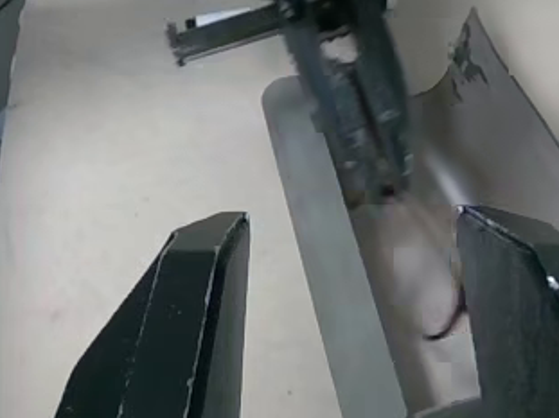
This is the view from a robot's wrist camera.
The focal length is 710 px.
**Question:** Order point (356, 313) and point (525, 74) by distance to the camera: which is closest?
**Answer:** point (356, 313)

**Question:** Tell me how far into the scene point (33, 162) sits, measured from the camera.
**Answer:** 310 millimetres

**Question:** Point (356, 60) nearer to the lens than point (153, 384)? (Y/N)
**Answer:** N

**Question:** i need the depth for point (9, 302)
**Answer:** 274 millimetres

**Question:** Camera distance of point (195, 210)?
**Answer:** 290 millimetres

**Question:** Give an estimate of the distance between point (356, 60) and point (9, 302).
**Answer:** 160 millimetres

**Question:** Calculate the distance from point (356, 313) to point (153, 384).
**Answer:** 186 millimetres

